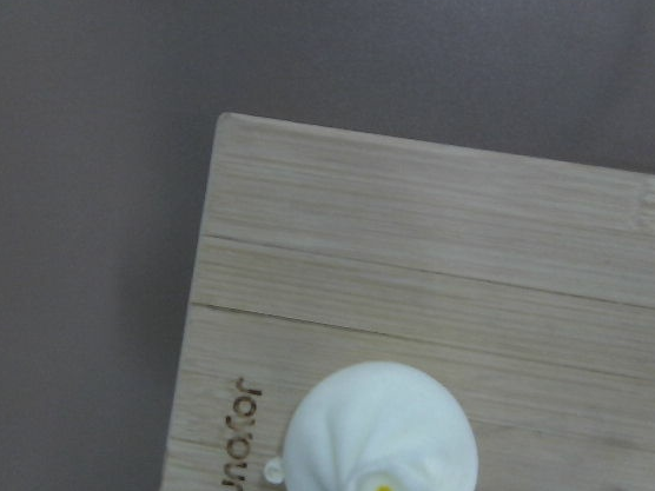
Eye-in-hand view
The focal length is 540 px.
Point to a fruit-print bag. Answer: Not in view
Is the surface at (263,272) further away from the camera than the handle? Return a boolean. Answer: Handle not found
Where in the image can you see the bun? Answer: (381,455)
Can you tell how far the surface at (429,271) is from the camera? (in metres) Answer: 0.178
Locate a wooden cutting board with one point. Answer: (450,236)
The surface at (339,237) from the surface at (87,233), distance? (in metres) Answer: 0.092
